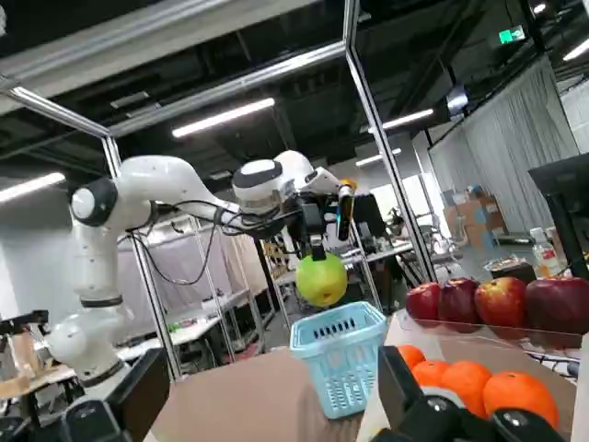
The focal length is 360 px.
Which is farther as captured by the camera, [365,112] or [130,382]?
[365,112]

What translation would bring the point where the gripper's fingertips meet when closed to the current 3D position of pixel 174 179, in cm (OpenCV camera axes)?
(-24.3, -14.5, 58.2)

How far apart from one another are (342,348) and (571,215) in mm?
785

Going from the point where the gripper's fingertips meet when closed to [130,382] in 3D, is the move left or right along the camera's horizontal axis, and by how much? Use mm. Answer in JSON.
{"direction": "left", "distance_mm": 44}

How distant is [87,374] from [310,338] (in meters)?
0.551

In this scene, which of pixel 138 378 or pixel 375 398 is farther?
pixel 375 398

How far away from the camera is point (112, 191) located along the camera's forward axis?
73.4cm

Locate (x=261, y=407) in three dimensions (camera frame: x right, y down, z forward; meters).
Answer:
(-0.096, 0.525, 1.007)

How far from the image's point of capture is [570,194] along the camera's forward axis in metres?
0.997

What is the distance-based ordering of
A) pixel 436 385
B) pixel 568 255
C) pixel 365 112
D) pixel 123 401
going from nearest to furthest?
pixel 123 401 → pixel 436 385 → pixel 568 255 → pixel 365 112

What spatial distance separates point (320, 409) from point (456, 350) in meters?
0.395

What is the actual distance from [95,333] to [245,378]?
2.266ft

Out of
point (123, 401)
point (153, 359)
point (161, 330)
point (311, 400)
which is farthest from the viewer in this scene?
point (161, 330)

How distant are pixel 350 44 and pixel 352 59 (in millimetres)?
56

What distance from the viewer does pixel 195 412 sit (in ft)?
3.697

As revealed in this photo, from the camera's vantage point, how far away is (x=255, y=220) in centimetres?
72.7

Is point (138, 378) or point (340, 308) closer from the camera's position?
point (138, 378)

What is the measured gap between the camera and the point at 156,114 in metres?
1.621

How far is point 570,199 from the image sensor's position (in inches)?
39.43

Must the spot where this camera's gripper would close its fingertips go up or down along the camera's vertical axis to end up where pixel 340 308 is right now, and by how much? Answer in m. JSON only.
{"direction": "down", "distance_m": 0.187}

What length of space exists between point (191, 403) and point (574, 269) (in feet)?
4.203

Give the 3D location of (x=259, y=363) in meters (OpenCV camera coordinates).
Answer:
(-0.146, 0.574, 1.451)

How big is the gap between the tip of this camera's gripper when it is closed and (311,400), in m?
0.909

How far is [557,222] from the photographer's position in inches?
41.46

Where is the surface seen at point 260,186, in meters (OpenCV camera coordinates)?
(-0.068, -0.070, 0.695)

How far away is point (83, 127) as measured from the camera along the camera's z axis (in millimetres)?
1434

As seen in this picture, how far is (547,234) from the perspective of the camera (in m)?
1.299
